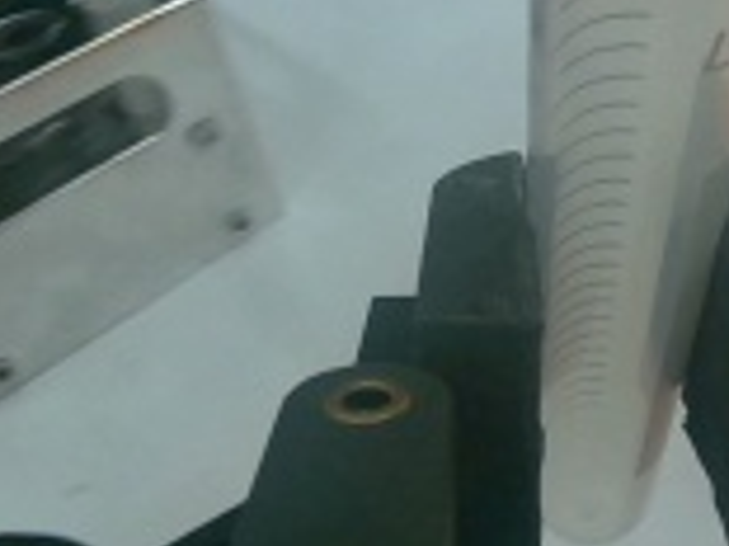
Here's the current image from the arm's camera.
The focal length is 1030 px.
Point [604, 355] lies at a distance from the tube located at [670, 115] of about 2.7 cm.
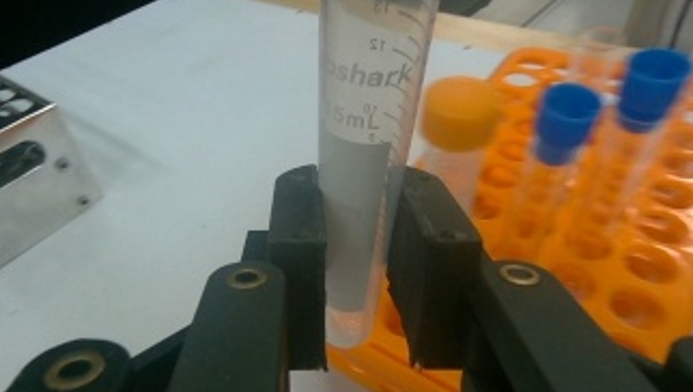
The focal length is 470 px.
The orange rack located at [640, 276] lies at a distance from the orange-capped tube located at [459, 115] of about 11.7 cm.
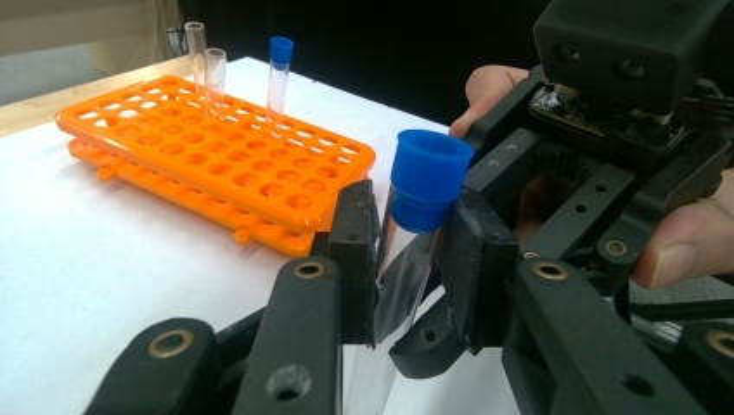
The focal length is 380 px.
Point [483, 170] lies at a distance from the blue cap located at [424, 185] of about 5.5 cm.
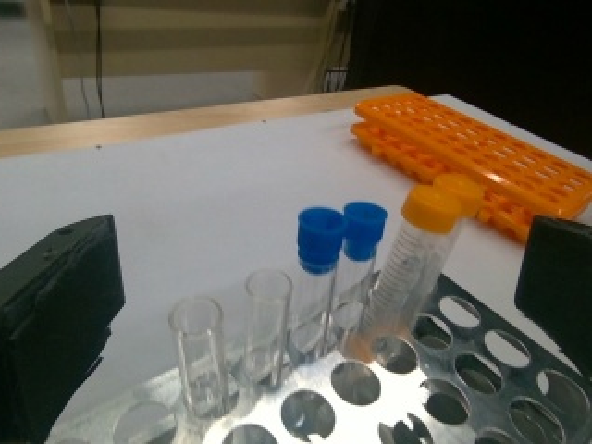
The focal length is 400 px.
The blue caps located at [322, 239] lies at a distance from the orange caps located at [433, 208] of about 5.2 cm.
